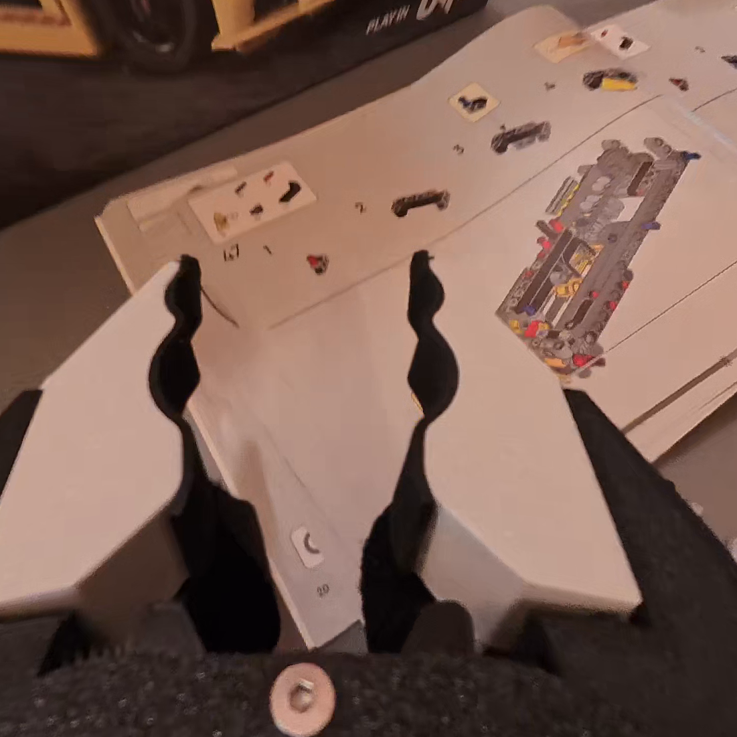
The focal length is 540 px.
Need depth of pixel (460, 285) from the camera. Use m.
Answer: 0.232 m
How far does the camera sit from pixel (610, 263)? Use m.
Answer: 0.230 m
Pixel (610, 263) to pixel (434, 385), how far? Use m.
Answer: 0.158 m
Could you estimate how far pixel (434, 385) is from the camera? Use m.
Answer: 0.106 m
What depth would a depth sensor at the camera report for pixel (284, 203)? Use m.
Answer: 0.239 m
